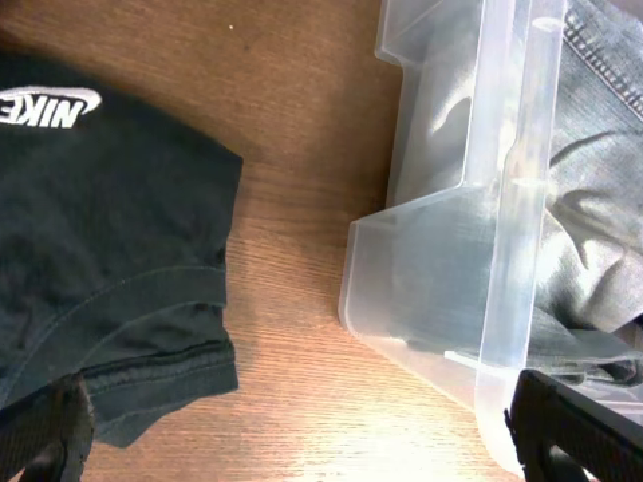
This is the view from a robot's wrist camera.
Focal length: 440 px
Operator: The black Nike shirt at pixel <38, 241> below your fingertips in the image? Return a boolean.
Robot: false
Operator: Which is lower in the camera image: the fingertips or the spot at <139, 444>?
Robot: the spot at <139, 444>
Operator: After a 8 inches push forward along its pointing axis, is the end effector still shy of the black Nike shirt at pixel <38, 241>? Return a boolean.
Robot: false
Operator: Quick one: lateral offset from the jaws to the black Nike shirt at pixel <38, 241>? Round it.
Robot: 11 centimeters to the left
